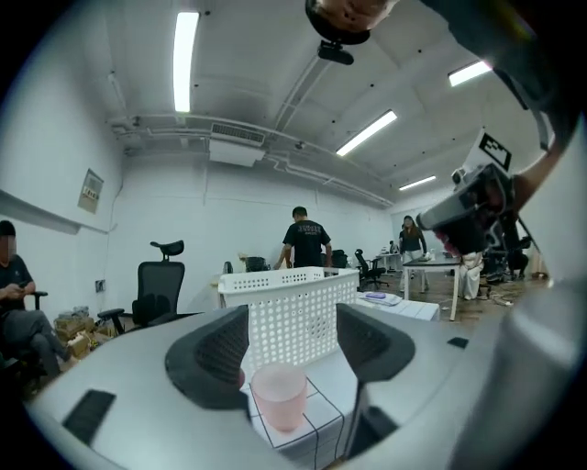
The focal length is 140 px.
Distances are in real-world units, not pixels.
What distance is there between point (330, 221) and point (316, 113)? 250 centimeters
What distance is there between point (340, 190) and point (399, 223)? 308 centimeters
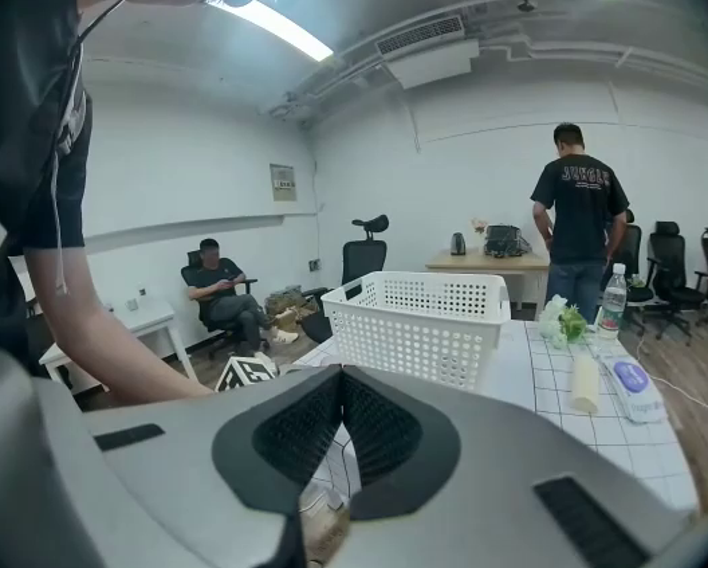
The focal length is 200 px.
What distance is there between point (408, 175) and point (469, 153)? 82 centimeters
What distance is there between point (248, 192) and point (405, 149)? 219 centimeters
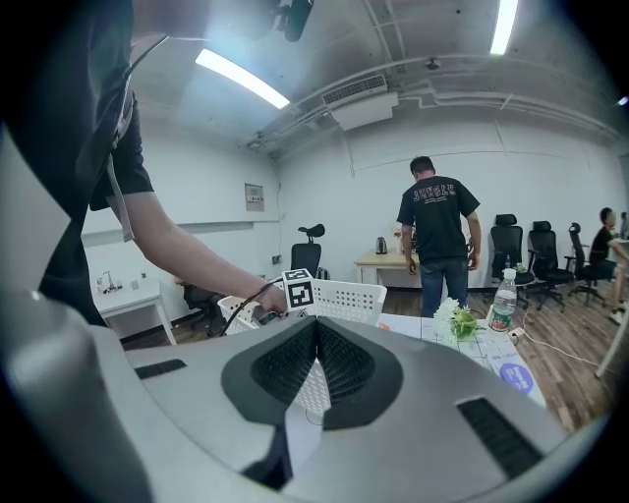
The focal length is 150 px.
What distance is there between point (251, 195) and point (404, 187)? 283 centimeters
What distance is there between point (230, 251) and point (300, 236)? 146 centimeters
